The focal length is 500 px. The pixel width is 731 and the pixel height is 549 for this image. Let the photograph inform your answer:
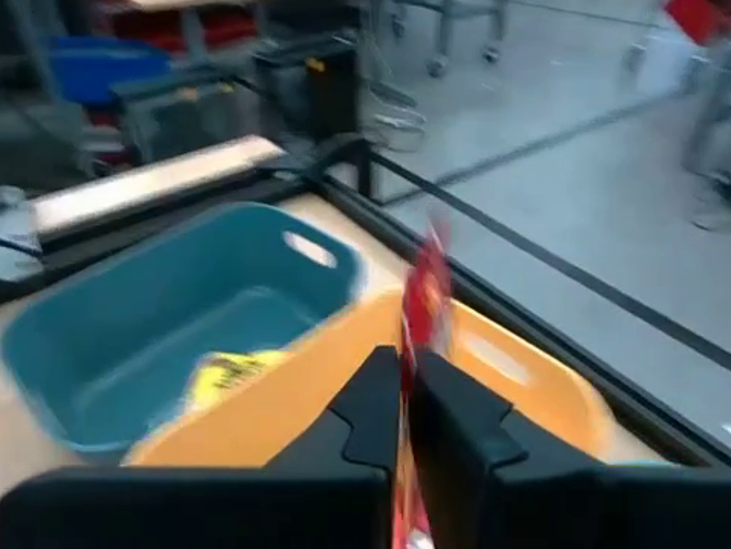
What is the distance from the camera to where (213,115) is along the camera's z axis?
6.590 ft

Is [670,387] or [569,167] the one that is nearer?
[670,387]

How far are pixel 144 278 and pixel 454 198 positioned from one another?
2013mm

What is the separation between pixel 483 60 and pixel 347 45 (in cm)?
190.5

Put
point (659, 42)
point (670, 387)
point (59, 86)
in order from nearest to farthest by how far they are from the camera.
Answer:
1. point (670, 387)
2. point (59, 86)
3. point (659, 42)

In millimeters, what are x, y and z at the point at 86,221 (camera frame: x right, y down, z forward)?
(-283, -54, 498)

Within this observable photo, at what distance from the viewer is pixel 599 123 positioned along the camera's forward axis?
2.904 metres

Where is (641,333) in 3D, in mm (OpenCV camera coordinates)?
(854, 183, 1550)

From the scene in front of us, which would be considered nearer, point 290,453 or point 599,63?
point 290,453

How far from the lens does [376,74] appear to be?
10.161 ft

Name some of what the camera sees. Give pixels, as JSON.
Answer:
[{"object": "red packet", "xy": [428, 305]}]

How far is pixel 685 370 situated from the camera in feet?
4.688

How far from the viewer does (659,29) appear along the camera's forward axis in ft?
11.348

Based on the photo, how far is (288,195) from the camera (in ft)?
1.794

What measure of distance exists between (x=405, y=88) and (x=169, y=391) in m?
3.340

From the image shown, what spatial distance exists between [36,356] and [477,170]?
235.8 cm

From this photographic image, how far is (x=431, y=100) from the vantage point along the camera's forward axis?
3205mm

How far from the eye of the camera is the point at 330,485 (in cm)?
3.5
